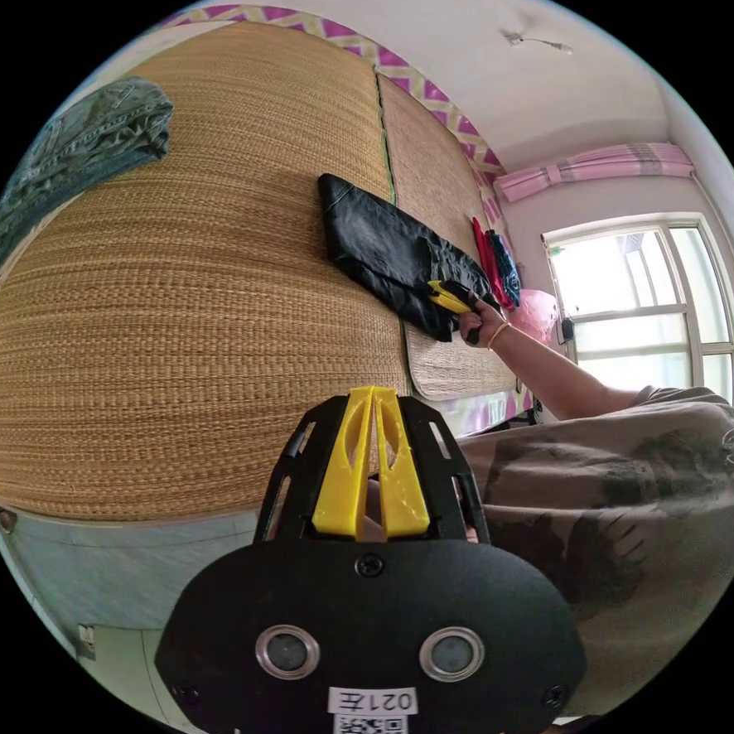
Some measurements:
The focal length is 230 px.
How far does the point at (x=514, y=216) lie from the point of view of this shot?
1705 mm

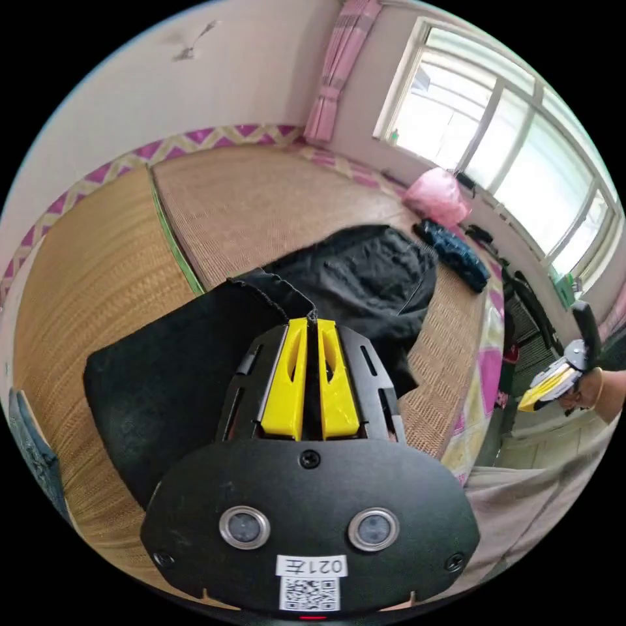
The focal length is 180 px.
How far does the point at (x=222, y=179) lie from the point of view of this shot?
613 mm

